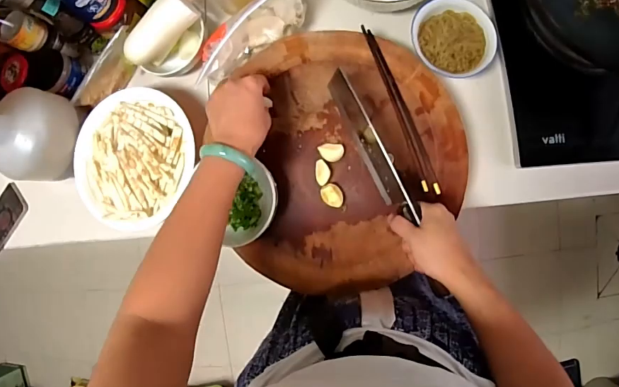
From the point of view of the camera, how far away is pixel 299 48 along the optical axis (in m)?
0.599

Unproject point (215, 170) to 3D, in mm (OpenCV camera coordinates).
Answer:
(-99, -24, 452)

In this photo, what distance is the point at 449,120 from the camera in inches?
22.57

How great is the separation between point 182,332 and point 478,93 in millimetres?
533

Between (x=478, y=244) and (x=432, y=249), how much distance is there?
107.5cm

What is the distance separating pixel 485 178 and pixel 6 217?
88.7 centimetres

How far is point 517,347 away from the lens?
38.0 centimetres

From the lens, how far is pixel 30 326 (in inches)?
65.71

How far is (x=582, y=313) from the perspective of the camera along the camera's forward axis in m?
1.370

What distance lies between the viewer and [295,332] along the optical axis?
1.596ft

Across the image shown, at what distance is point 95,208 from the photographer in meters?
0.617

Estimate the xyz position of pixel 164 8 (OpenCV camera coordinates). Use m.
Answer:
(-0.211, -0.275, 0.577)

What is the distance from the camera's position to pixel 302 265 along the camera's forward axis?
1.950ft

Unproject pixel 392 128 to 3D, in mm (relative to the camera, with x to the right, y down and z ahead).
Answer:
(113, -89, 583)

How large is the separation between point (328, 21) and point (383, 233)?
347 millimetres

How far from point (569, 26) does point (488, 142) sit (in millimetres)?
226

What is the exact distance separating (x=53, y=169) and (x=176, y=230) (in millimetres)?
347

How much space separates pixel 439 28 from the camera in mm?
582
